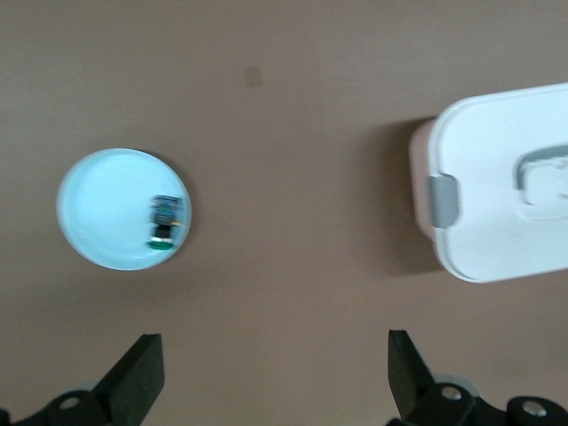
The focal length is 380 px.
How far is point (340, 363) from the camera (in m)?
0.652
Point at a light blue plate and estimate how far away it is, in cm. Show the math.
Pixel: (109, 187)
Opposite edges: (57, 200), (189, 218)
Apparent span = √((189 − 57)² + (218 − 200)²) = 133 px
True span ≈ 19.2 cm
Distance from the camera = focal length × true span ÷ apparent span = 380 × 19.2 ÷ 133 = 54.9 cm
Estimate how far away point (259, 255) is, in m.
0.611
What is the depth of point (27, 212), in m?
0.567
